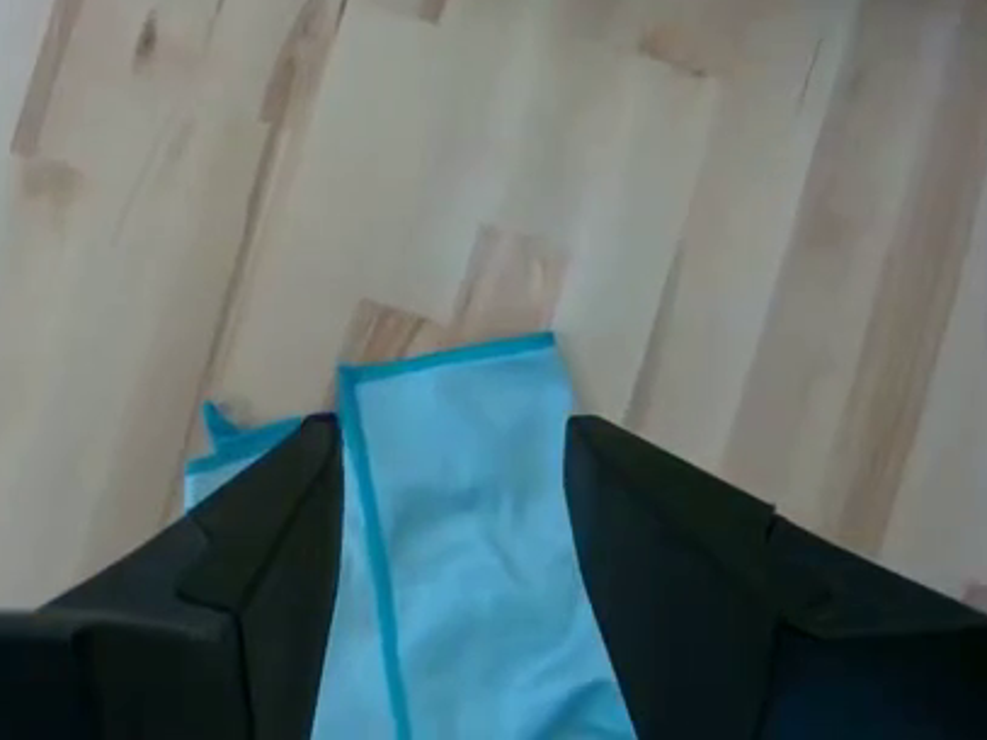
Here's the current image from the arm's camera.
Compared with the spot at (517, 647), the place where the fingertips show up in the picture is higher.
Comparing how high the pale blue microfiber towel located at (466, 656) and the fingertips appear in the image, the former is lower.
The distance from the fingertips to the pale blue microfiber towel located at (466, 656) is 25.8 cm.
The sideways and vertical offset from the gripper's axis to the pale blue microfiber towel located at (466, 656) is 2.4 cm to the right and 19.6 cm down.
